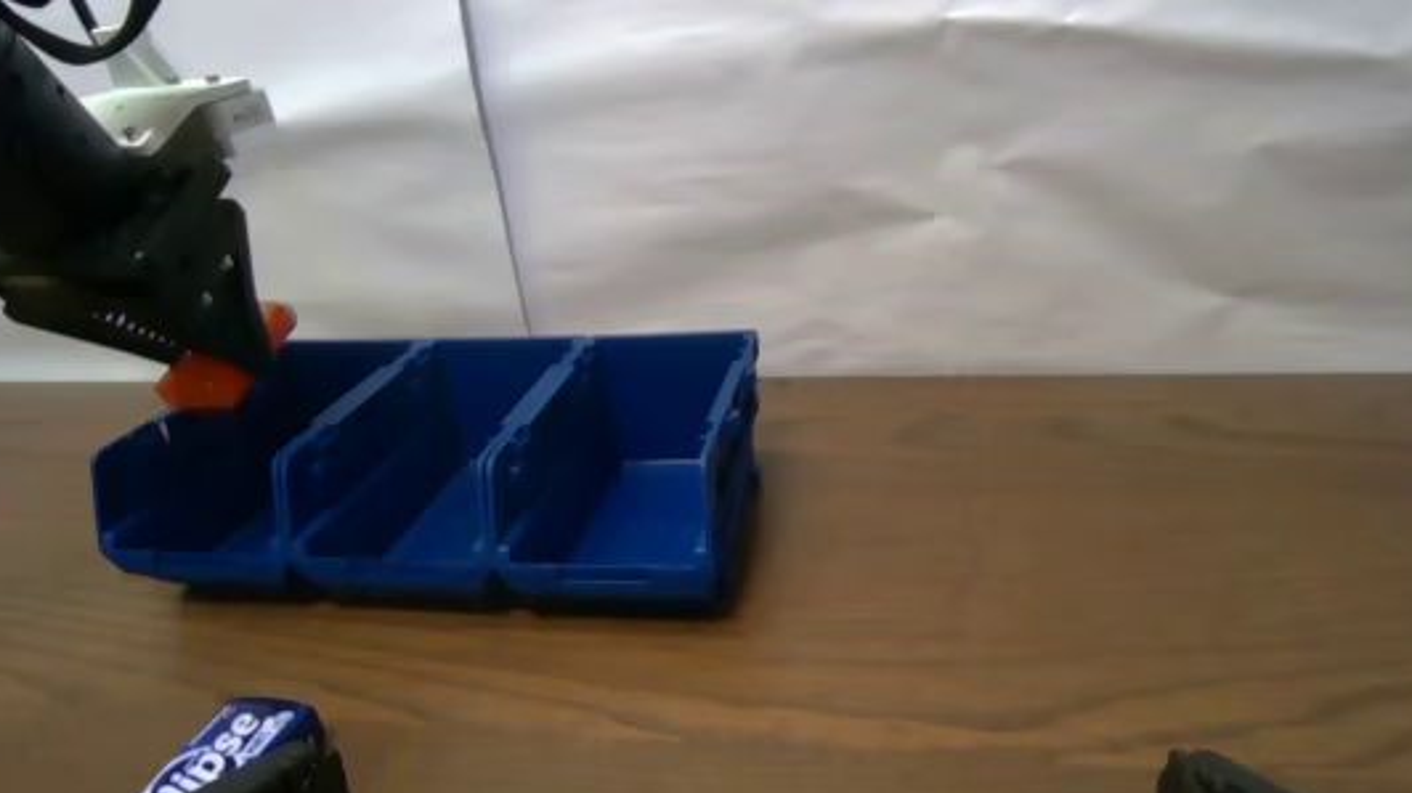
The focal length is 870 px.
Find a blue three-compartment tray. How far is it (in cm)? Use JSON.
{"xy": [489, 468], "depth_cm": 36.7}
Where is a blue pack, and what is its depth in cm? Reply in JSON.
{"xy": [261, 725], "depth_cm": 31.6}
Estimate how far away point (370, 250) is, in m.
0.599
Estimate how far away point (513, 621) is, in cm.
39.9
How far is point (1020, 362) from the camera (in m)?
0.588
